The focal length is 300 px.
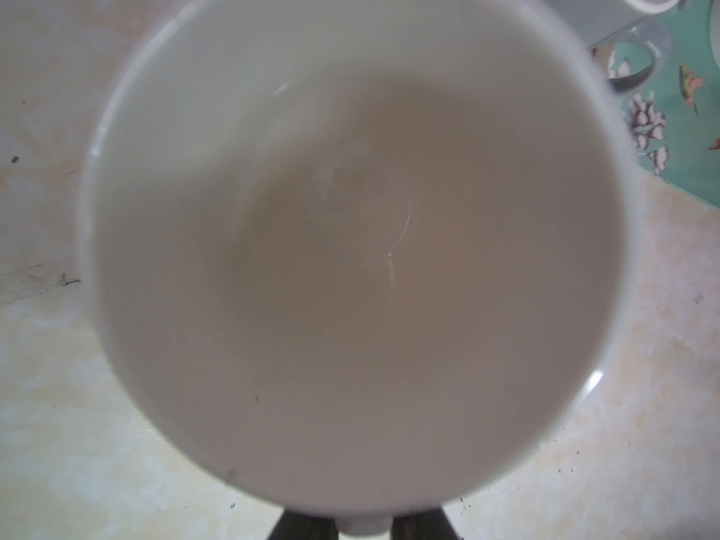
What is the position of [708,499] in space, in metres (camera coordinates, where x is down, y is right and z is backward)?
(0.269, 0.437, -0.391)

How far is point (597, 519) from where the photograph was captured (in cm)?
30.5

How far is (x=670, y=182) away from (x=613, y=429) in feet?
0.787

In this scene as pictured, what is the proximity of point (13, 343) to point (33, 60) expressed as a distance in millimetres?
115

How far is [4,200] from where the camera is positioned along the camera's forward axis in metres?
0.126

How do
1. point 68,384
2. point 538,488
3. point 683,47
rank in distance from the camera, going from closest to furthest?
point 68,384, point 538,488, point 683,47

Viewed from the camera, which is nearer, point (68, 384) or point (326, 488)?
point (326, 488)

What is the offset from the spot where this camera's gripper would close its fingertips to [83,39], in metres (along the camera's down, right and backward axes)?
(-0.144, -0.123, -0.034)

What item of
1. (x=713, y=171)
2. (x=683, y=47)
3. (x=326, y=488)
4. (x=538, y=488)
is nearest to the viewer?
(x=326, y=488)

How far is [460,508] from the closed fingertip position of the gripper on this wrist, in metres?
0.201

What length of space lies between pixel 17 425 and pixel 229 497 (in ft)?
0.335

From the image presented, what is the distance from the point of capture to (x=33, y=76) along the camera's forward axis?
0.125 meters

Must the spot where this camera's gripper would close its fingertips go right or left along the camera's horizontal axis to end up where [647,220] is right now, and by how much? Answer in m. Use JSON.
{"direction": "right", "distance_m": 0.288}

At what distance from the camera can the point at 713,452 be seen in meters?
0.388

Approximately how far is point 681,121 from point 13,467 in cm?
55.5

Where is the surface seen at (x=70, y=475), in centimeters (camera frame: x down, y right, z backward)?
(9.0, -13.6, -14.4)

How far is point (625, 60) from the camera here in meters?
0.263

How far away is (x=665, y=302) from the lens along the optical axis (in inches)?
12.75

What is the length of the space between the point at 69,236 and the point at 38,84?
0.062 m

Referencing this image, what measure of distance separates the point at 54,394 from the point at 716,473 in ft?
2.201

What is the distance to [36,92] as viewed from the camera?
0.126 m

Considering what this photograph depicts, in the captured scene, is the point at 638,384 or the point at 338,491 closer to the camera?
the point at 338,491

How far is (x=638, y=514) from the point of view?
0.332 meters

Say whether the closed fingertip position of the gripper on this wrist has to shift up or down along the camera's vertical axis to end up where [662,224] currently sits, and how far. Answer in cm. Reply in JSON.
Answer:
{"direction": "up", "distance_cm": 9.1}

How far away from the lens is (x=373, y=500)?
0.065m

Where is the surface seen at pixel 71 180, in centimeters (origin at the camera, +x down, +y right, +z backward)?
(-3.8, -13.0, -13.4)

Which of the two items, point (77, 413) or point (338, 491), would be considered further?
point (77, 413)
